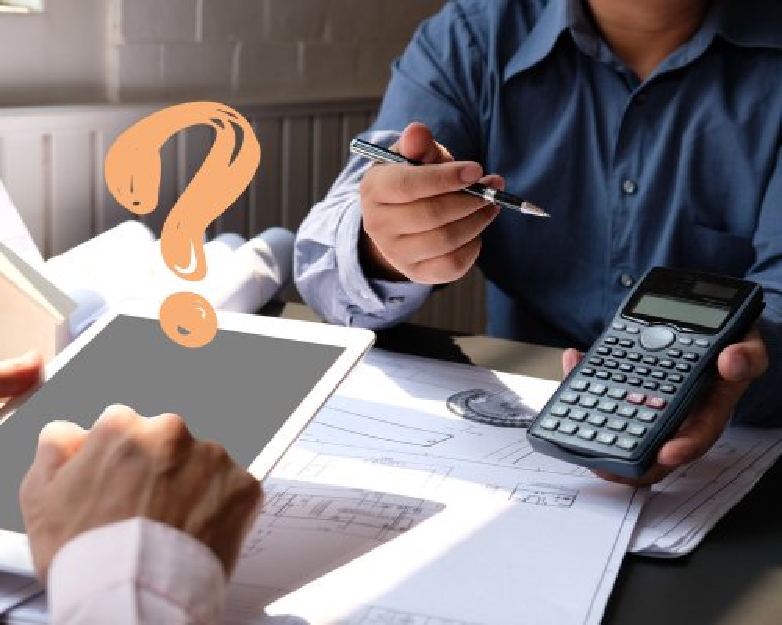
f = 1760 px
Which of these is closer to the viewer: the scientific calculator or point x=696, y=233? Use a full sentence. Between the scientific calculator and point x=696, y=233, the one closer to the camera is the scientific calculator.
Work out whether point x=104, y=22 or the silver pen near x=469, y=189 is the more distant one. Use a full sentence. In this photo, of point x=104, y=22 and the silver pen near x=469, y=189, the more distant one is point x=104, y=22.
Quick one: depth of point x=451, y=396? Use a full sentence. The camera is separated from point x=451, y=396 by 43.6 inches.
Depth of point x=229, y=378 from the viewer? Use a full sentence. In camera coordinates, point x=229, y=378 has a depth of 37.1 inches.
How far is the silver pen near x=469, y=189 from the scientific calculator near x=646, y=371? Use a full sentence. The vector from the silver pen near x=469, y=189 to the scientific calculator near x=646, y=371 has a length of 6.1 inches.
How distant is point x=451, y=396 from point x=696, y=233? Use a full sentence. The actual distance between point x=696, y=233 and point x=451, y=396 is close to 11.7 inches.
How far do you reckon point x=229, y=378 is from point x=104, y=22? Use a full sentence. The actual distance between point x=229, y=378 and point x=104, y=22 is close to 23.9 inches.
